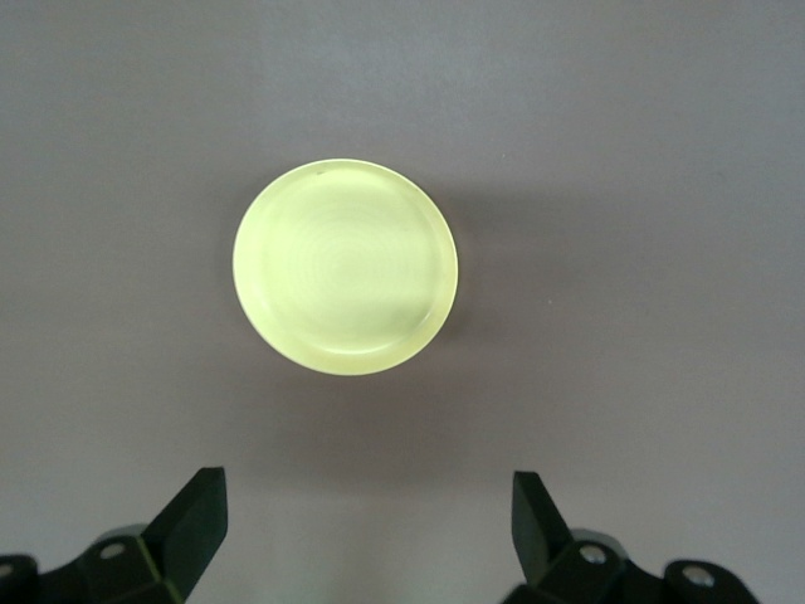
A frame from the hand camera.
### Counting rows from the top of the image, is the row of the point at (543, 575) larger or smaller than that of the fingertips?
larger

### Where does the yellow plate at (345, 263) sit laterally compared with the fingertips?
0.038 m left

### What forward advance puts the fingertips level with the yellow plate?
0.261 m

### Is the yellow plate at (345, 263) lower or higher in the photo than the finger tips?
higher

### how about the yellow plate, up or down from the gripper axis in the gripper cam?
up

